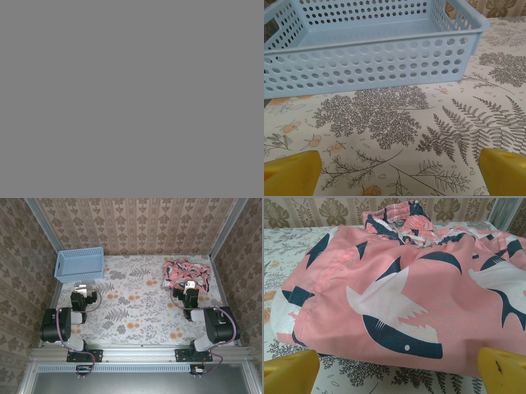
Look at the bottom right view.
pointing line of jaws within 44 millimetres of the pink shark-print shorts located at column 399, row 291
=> yes
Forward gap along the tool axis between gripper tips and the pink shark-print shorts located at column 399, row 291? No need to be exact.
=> 53 millimetres
